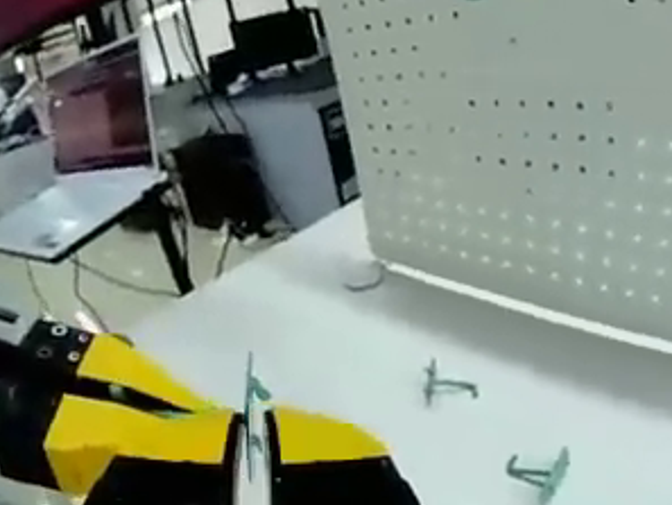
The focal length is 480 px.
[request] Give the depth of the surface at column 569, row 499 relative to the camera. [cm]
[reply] 26.6 centimeters
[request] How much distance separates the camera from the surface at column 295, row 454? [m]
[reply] 0.089 meters
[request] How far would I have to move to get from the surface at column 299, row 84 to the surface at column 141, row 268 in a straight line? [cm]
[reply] 137.6 centimeters
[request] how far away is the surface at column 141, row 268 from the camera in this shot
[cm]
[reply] 256.2 centimeters
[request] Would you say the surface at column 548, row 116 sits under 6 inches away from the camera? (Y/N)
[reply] N
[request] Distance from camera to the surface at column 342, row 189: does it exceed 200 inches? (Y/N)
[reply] N
